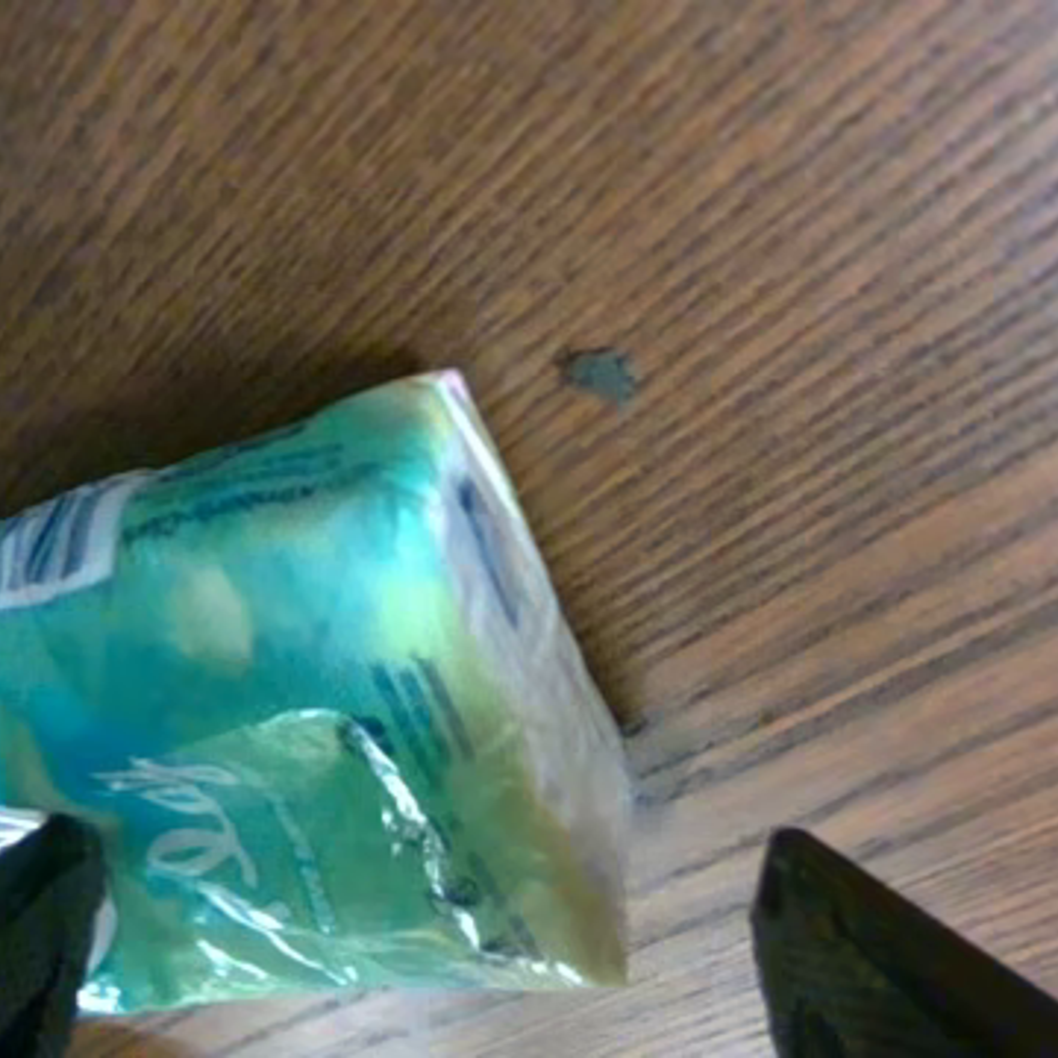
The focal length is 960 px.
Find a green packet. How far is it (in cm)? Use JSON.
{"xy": [236, 659], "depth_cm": 7.7}
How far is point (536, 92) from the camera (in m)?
0.072
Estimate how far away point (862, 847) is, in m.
0.107
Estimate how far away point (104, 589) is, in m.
0.079
